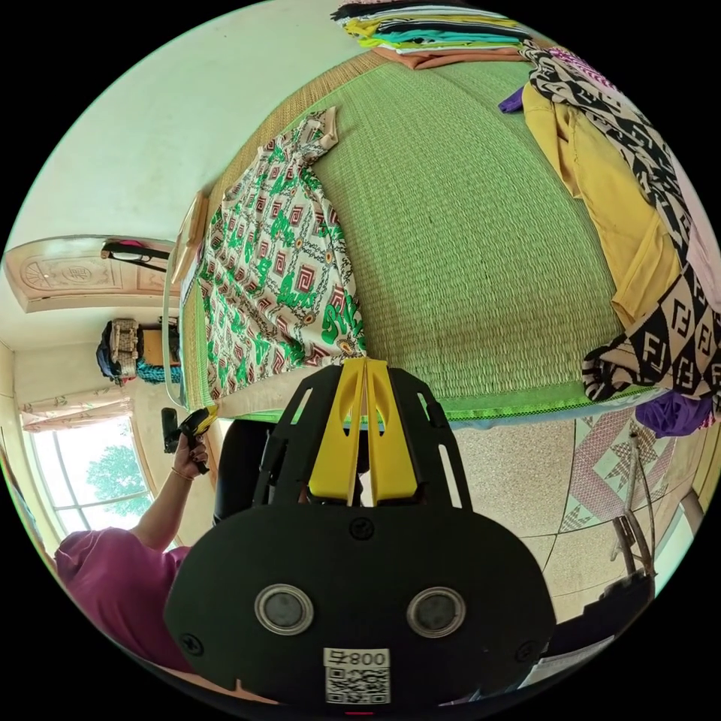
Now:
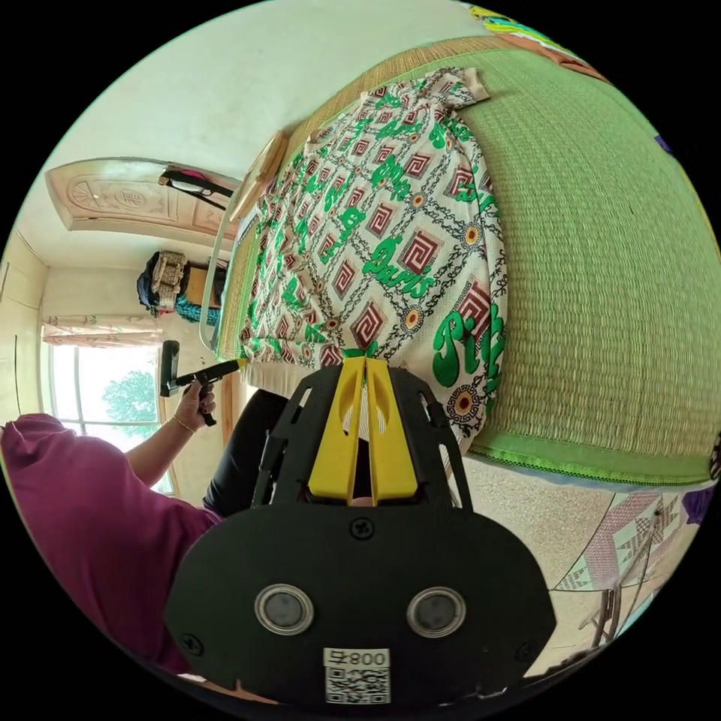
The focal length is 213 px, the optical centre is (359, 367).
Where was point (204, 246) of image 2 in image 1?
[152, 307]
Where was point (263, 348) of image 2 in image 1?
[227, 381]
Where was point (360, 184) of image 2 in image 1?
[265, 237]
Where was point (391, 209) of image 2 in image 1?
[285, 254]
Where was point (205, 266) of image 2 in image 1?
[156, 326]
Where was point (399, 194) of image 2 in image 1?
[288, 242]
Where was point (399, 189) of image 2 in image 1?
[287, 238]
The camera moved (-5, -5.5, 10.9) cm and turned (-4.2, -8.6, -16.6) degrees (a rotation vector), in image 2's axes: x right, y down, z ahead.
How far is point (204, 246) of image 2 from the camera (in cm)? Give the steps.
Same point in image 1: (152, 307)
Lens distortion: too large to triangulate
Depth by eye ≈ 150.5 cm
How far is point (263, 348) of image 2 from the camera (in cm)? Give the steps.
Same point in image 1: (227, 381)
Lens distortion: too large to triangulate
Depth by eye ≈ 40.0 cm
